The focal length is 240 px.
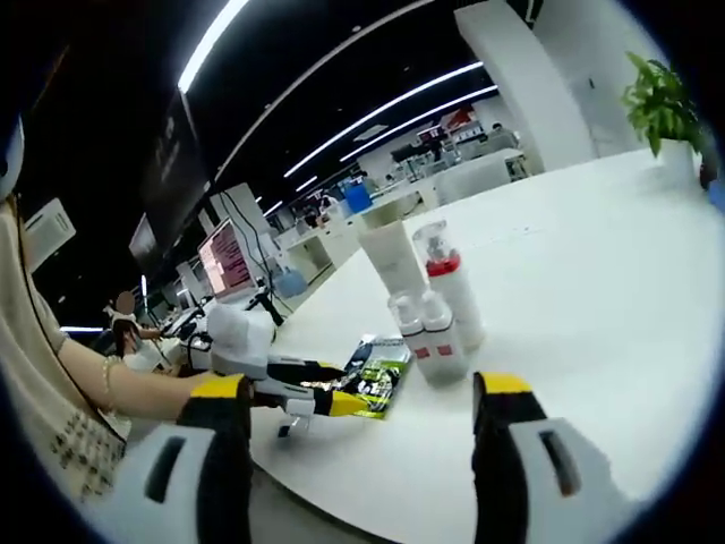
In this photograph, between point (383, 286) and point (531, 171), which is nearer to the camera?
point (383, 286)

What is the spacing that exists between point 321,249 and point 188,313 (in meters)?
3.004

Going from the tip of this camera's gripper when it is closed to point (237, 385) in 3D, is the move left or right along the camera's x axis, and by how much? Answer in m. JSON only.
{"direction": "left", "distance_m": 0.067}

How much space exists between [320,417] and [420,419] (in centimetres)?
14.9

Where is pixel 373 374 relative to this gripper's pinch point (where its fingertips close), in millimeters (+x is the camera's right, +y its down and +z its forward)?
(7, 94, 192)

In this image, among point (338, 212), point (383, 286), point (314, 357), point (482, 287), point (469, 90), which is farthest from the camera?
point (469, 90)

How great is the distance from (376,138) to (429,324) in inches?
220.69

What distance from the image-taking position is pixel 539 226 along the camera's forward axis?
436mm

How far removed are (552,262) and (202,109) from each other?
10.537 feet

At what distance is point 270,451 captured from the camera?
25.0 cm

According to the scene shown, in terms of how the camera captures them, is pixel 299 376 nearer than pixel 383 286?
Yes

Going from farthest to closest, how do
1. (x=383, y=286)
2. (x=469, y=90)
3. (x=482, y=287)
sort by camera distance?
(x=469, y=90)
(x=383, y=286)
(x=482, y=287)

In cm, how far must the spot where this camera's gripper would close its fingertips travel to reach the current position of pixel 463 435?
14.4

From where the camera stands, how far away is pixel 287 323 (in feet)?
2.289

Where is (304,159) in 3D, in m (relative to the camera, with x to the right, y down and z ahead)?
(-1.216, -2.424, 4.655)

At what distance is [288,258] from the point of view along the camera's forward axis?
377.6cm

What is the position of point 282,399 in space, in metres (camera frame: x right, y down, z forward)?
(-0.083, 0.137, 0.217)

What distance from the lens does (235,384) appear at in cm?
8.9

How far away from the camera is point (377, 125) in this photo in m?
4.696

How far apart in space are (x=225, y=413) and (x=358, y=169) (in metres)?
5.731

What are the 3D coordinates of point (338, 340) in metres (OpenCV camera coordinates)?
(-0.045, 0.141, 0.468)

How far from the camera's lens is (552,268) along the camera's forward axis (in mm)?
302

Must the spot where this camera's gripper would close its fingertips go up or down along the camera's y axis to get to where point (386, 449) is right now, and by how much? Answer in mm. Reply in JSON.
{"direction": "down", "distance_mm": 134}

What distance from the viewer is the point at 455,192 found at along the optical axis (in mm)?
1120

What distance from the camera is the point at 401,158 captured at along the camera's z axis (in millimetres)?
4911

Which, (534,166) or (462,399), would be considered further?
(534,166)

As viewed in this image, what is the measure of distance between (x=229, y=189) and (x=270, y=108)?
2.346m
